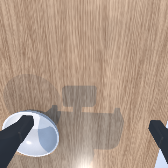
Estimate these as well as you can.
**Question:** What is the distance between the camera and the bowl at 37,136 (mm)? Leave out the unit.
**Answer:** 266

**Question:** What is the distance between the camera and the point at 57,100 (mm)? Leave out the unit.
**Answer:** 236

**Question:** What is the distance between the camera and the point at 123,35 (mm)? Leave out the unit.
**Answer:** 185

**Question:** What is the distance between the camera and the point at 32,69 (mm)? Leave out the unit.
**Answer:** 220

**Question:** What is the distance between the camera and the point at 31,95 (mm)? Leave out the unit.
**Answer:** 238

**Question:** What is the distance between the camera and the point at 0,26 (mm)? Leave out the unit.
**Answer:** 201

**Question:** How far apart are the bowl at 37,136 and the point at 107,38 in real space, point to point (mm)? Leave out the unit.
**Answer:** 226

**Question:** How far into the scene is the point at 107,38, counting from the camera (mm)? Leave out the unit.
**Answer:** 190

